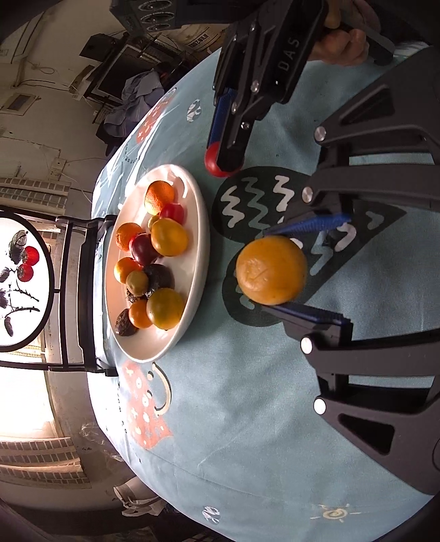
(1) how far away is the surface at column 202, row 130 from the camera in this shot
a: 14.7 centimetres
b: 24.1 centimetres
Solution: b
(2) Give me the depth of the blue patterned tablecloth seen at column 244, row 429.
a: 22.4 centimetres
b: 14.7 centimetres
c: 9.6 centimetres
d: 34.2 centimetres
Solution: b
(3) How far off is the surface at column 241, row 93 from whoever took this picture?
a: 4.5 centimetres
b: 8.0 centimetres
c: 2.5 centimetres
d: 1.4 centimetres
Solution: b
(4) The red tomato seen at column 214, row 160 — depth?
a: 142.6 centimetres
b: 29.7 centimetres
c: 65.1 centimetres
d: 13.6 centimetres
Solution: d
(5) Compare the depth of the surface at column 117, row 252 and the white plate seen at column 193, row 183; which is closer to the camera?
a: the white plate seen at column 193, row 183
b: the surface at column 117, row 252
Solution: a
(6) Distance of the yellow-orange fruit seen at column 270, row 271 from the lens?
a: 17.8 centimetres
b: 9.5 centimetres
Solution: b
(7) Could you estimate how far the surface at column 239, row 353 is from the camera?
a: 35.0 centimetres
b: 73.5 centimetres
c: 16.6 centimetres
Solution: c
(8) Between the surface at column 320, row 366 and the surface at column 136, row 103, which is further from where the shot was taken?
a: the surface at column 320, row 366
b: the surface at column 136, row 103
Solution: b
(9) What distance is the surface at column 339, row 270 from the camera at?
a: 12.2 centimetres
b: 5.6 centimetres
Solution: a
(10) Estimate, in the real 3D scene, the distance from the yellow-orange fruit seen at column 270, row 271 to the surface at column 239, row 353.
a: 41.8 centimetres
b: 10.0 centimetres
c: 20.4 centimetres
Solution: b
